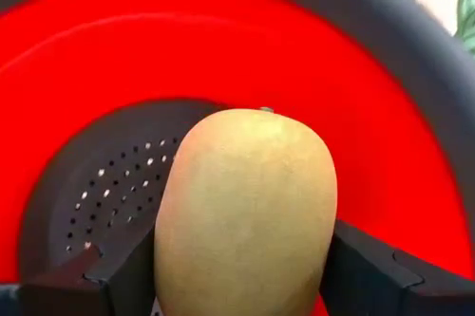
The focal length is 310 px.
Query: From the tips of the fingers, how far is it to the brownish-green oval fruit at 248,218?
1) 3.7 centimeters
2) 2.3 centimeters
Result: 1
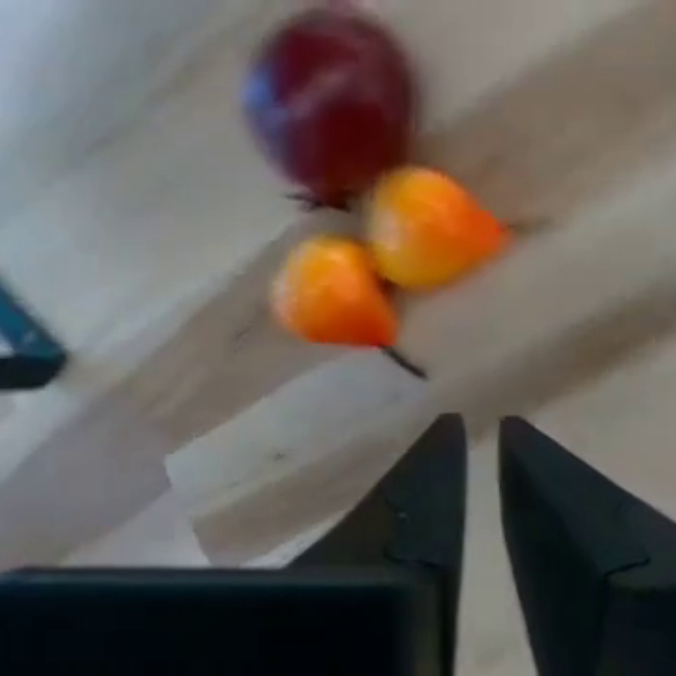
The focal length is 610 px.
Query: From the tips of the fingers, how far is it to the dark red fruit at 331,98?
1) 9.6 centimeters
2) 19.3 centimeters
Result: 1
